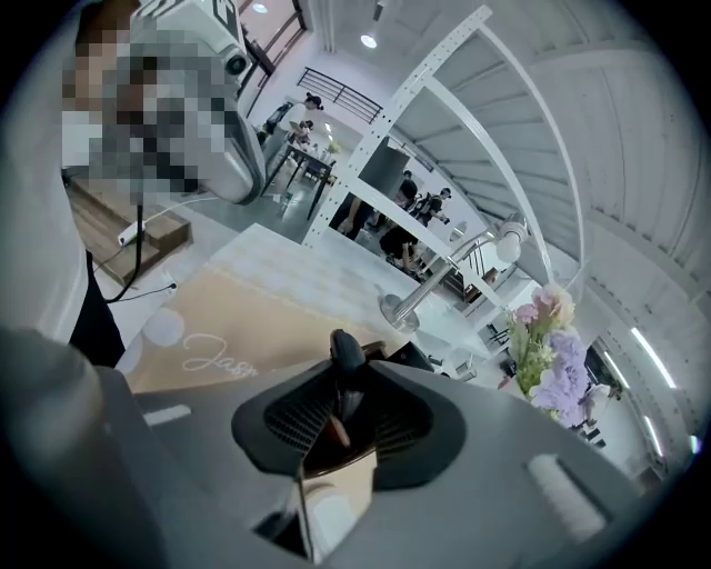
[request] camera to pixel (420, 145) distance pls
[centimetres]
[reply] Looking through the camera, pixel (420, 145) is about 81.7 centimetres away.
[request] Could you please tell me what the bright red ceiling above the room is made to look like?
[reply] The ceiling is actually white.
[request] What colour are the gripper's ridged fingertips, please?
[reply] The gripper's ridged fingertips are black.
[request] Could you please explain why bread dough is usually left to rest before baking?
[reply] Resting gives the yeast time to produce gas, which makes the dough rise and the bread lighter.
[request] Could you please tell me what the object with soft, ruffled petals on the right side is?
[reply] A bunch of flowers.
